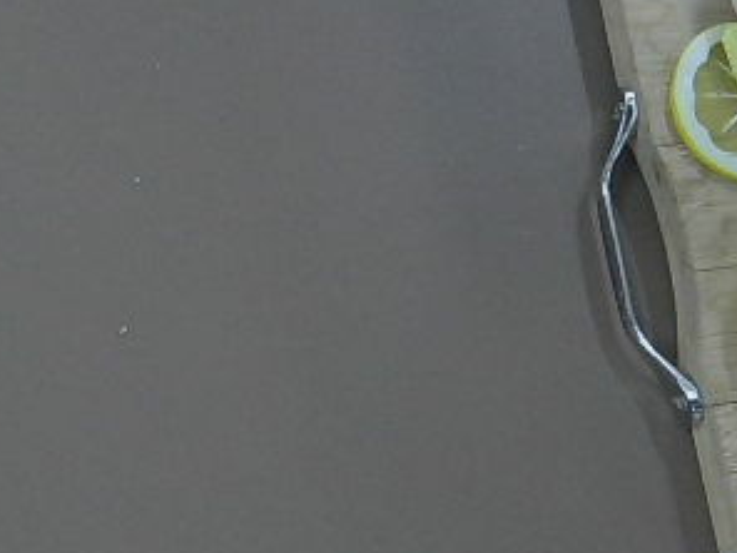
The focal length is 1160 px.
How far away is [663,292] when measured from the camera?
390 mm

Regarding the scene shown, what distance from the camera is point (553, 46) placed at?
1.330 ft

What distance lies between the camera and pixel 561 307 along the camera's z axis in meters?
0.381

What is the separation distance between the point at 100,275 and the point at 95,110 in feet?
0.174

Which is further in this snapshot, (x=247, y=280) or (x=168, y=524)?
(x=247, y=280)

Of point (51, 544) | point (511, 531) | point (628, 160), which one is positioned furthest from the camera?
point (628, 160)

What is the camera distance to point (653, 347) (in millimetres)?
379

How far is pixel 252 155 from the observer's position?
0.372 meters

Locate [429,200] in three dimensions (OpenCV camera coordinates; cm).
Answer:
(2.0, -2.5, 38.1)

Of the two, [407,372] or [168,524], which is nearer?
[168,524]

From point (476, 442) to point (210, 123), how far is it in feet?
0.434

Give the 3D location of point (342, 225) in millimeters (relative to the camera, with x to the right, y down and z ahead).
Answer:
(-8, -16, 373)

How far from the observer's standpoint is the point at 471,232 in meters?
0.381

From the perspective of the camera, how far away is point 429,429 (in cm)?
36.2

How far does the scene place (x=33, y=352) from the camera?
0.343 m

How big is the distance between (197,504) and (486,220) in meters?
0.131

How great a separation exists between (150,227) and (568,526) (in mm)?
161

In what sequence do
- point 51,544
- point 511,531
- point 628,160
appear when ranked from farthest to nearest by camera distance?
point 628,160, point 511,531, point 51,544

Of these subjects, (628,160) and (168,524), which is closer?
(168,524)

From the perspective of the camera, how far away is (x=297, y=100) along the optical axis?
0.380m

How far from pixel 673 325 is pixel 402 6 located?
5.60 inches

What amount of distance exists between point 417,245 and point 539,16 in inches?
3.84

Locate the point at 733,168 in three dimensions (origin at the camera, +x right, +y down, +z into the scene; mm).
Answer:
(123, -36, 386)
